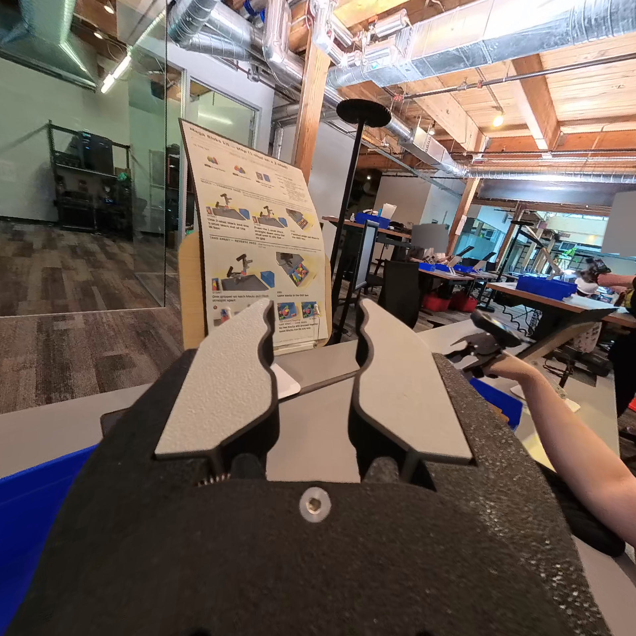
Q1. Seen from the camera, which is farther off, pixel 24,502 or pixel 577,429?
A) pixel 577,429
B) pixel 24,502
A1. A

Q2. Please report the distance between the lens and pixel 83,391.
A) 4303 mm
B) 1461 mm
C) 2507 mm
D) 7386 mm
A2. B

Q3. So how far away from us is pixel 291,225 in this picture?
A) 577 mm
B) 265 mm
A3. A

